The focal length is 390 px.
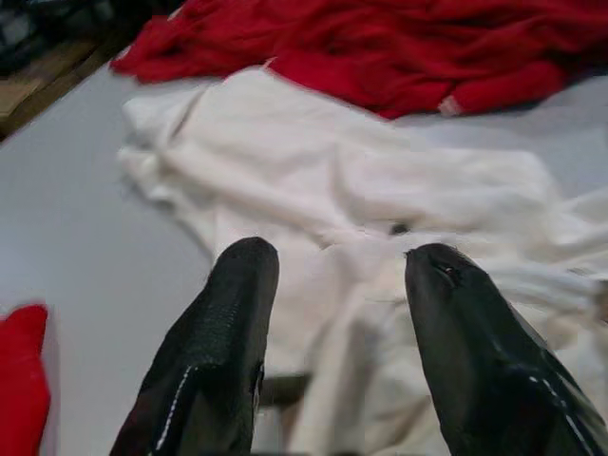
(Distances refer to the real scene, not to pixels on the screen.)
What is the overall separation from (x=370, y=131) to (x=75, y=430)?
0.272 meters

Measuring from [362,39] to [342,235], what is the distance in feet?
0.669

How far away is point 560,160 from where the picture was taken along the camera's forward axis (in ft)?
0.826

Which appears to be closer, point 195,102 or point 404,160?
point 404,160

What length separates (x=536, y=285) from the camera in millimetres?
196

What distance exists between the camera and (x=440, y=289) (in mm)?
79

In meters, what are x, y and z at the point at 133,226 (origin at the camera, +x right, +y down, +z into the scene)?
(-0.152, -0.002, 0.335)

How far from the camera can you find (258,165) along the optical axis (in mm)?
286

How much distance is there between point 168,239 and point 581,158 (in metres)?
0.303

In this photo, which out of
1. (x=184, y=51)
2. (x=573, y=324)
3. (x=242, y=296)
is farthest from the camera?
(x=184, y=51)

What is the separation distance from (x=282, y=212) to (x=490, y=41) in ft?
0.652

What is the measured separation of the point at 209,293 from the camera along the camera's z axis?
0.234 feet

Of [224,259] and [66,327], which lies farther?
[66,327]

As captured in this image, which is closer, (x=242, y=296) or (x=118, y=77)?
(x=242, y=296)

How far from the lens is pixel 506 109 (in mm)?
293

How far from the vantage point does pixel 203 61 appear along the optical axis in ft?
1.534

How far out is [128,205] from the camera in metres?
0.356

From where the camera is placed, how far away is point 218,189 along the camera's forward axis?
280mm

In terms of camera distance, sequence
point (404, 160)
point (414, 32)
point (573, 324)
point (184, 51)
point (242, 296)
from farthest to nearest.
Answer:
point (184, 51) → point (414, 32) → point (404, 160) → point (573, 324) → point (242, 296)

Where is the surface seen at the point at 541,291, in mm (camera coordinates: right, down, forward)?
(120, 32, 195)

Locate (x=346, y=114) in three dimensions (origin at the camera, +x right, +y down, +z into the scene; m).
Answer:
(0.031, -0.089, 0.297)

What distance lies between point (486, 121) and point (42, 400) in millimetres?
365

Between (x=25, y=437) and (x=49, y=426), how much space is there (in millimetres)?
14
